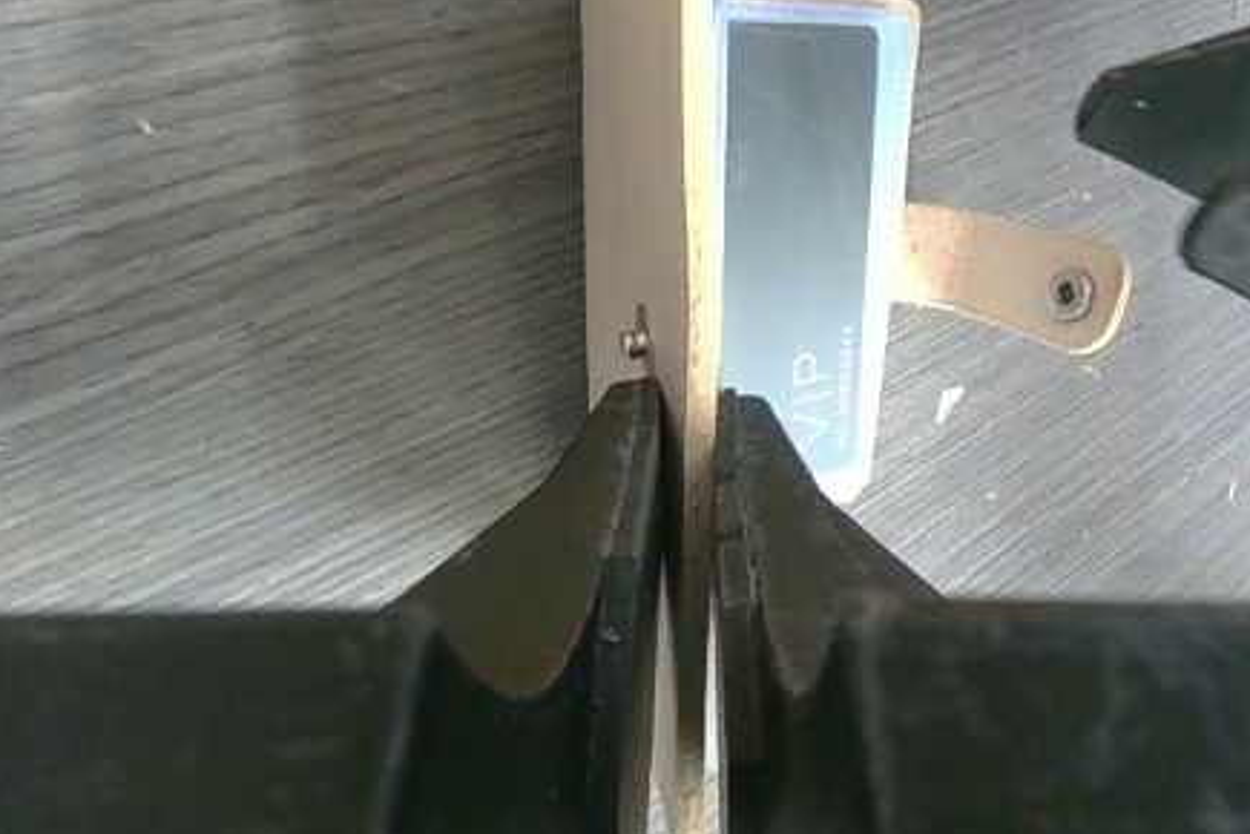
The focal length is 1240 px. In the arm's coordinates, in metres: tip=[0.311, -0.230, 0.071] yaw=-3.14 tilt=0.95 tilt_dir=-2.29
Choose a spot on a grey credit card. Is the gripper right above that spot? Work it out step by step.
Grey credit card: at (814, 53)
Spot straight below the gripper: (428, 319)
Offset right in the image: about 0.067 m
Offset up in the image: about 0.038 m
Image right, in the arm's axes = (cos(yaw), sin(yaw)) = (cos(-3.14), sin(-3.14)) = (-1.000, -0.002)
Image up, in the arm's axes = (-sin(yaw), cos(yaw)) = (0.002, -1.000)
Move = offset right * image right + offset up * image up = 0.067 * (-1.000, -0.002) + 0.038 * (0.002, -1.000) = (-0.067, -0.038) m
New position = tip + move = (0.311, -0.230) + (-0.067, -0.038) = (0.244, -0.268) m
Length of the move = sqrt((-0.067)^2 + (-0.038)^2) = 0.077 m
Lined up (within 0.02 m)? 0.077 >= 0.02, so no
